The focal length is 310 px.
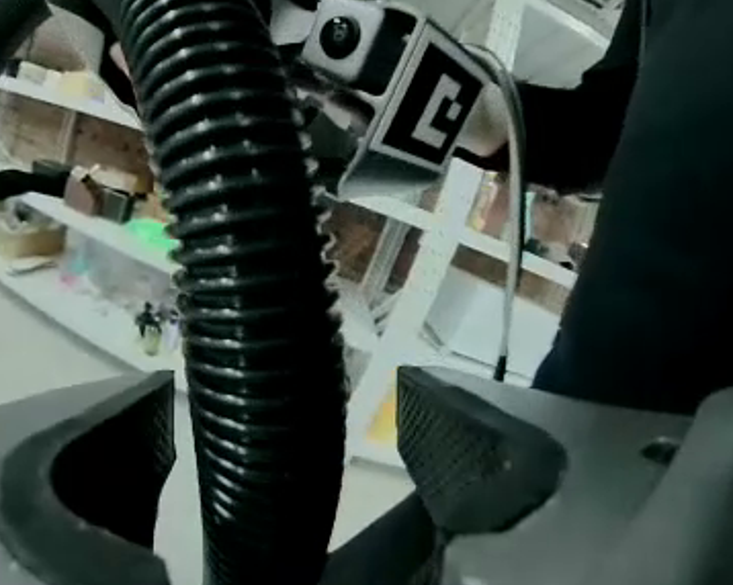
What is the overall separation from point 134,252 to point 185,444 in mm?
721

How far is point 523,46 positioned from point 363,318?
4.318 ft

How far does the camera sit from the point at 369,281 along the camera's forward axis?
1.593 meters

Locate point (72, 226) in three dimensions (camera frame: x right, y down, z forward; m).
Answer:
(-1.046, -0.192, 0.781)

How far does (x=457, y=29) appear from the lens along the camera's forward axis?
1.078 m

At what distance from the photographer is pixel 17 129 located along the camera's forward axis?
3.449 feet

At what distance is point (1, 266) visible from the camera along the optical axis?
814mm

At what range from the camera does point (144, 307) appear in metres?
1.059

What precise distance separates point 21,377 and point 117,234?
2.252 ft

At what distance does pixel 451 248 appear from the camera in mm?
962

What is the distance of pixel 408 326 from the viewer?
103.1 cm

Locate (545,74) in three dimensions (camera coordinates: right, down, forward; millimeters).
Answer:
(926, -971, 1218)

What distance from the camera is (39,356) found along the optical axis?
0.834 meters

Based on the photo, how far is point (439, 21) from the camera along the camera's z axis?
1048 millimetres

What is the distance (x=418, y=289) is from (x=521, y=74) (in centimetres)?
126.2

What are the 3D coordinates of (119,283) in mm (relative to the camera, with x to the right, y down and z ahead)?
(-1184, 8, 1215)

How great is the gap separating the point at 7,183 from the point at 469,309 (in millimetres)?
1880

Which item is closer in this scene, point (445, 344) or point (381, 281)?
point (445, 344)

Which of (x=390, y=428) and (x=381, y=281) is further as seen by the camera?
(x=381, y=281)

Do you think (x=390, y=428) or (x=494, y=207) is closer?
(x=494, y=207)

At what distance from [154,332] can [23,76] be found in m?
1.345
